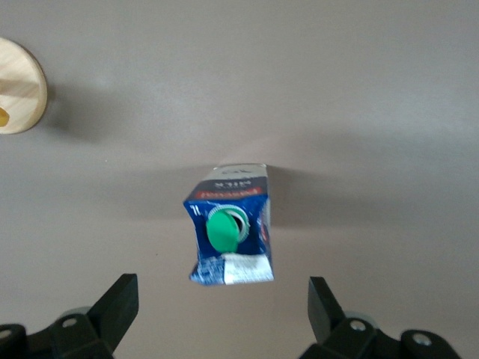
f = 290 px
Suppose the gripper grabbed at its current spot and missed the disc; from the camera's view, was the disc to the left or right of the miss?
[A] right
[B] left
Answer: [B] left
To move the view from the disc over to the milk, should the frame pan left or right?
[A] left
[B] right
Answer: [B] right
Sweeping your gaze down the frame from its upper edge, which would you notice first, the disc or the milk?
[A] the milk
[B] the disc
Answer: [B] the disc
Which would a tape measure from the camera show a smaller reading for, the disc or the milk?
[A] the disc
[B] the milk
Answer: [B] the milk
